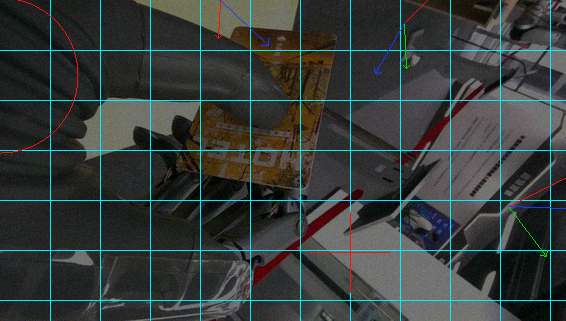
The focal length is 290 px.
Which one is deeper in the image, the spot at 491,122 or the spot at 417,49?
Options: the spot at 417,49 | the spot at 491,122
the spot at 491,122
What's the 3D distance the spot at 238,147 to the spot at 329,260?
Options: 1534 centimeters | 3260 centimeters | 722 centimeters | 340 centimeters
340 centimeters
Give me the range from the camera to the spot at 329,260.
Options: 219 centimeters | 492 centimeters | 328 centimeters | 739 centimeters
328 centimeters
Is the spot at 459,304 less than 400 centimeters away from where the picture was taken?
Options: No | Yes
Yes
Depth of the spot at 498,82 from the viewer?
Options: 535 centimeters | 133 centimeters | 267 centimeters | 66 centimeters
267 centimeters
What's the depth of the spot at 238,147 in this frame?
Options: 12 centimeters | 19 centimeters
12 centimeters
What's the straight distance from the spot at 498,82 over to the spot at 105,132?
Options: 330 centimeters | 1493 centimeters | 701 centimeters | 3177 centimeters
330 centimeters
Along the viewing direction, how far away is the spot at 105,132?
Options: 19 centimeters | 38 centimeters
38 centimeters
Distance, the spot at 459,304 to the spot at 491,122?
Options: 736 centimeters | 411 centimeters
411 centimeters
